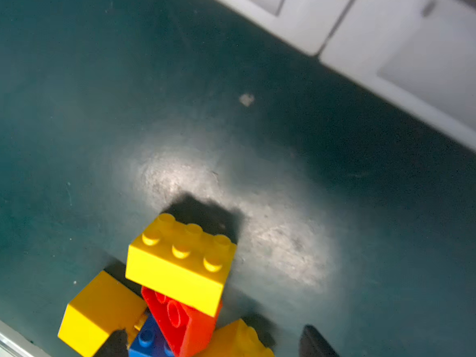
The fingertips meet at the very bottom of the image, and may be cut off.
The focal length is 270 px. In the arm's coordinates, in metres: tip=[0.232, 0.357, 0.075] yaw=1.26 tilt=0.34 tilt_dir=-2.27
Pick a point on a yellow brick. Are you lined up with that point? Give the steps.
Yellow brick: at (180, 266)
Going straight down, the gripper lands at: (226, 283)
Error right in the image: about -0.021 m
Error up in the image: about 0.006 m
Image right, in the arm's axes = (cos(yaw), sin(yaw)) = (cos(1.26), sin(1.26)) = (0.306, 0.952)
Image up, in the arm's axes = (-sin(yaw), cos(yaw)) = (-0.952, 0.306)
Move = error right * image right + error up * image up = -0.021 * (0.306, 0.952) + 0.006 * (-0.952, 0.306) = (-0.012, -0.018) m
Target = tip + move = (0.232, 0.357) + (-0.012, -0.018) = (0.220, 0.339) m
Length of the move = sqrt((-0.012)^2 + (-0.018)^2) = 0.022 m
Lined up (within 0.02 m)? 0.022 >= 0.02, so no
